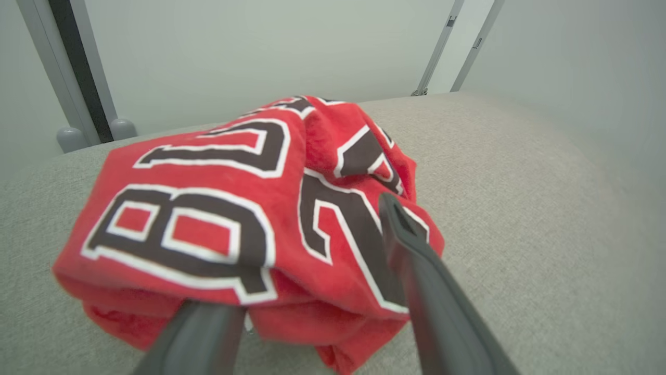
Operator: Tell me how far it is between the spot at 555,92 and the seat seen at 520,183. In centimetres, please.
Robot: Around 63.5 cm
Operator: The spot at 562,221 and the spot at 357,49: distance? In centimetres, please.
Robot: Around 62.7 cm
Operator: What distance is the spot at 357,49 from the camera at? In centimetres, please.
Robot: Around 70.4 cm
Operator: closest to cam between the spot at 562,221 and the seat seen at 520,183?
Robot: The spot at 562,221
